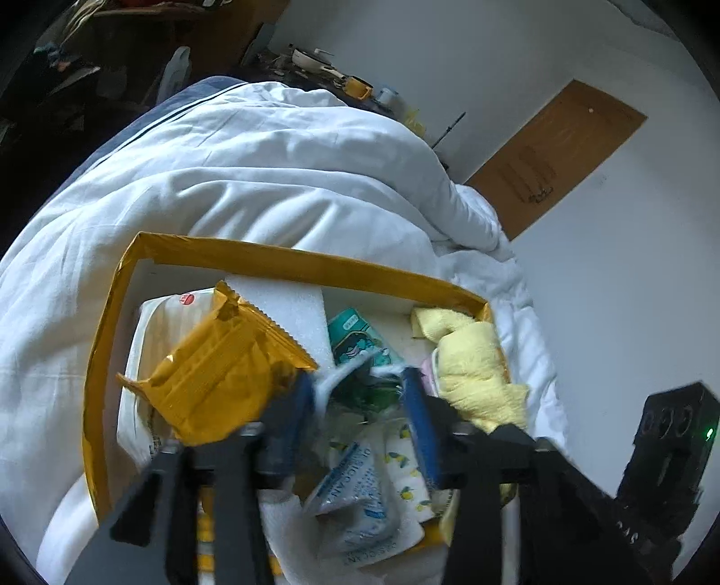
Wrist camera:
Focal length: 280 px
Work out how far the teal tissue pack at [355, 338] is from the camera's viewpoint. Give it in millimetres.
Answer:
It's about 193 millimetres away.
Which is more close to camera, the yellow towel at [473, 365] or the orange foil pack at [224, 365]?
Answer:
The orange foil pack is closer.
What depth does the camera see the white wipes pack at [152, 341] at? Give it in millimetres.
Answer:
Roughly 104 millimetres.
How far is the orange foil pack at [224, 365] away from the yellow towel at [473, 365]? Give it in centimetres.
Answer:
Estimated: 13.8 centimetres.
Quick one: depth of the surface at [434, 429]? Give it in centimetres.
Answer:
Close to 8.0 centimetres.
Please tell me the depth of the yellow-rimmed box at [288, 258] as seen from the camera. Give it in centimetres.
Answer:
It's about 17.8 centimetres away.
